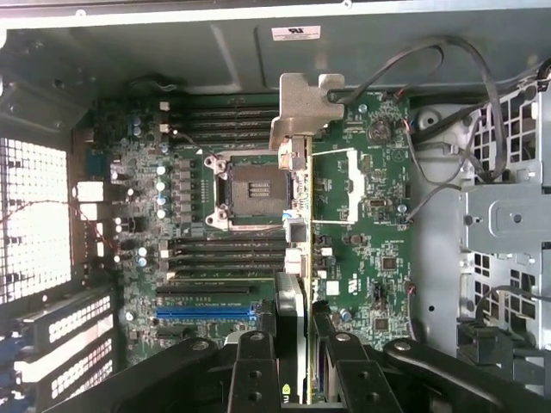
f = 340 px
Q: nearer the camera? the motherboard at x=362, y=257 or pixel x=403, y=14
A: pixel x=403, y=14
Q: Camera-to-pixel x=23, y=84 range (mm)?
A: 210
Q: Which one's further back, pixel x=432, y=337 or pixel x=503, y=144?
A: pixel x=432, y=337
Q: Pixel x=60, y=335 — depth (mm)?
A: 249
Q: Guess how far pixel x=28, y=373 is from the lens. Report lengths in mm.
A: 225
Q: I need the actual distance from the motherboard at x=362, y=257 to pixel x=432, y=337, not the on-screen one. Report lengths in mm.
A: 111
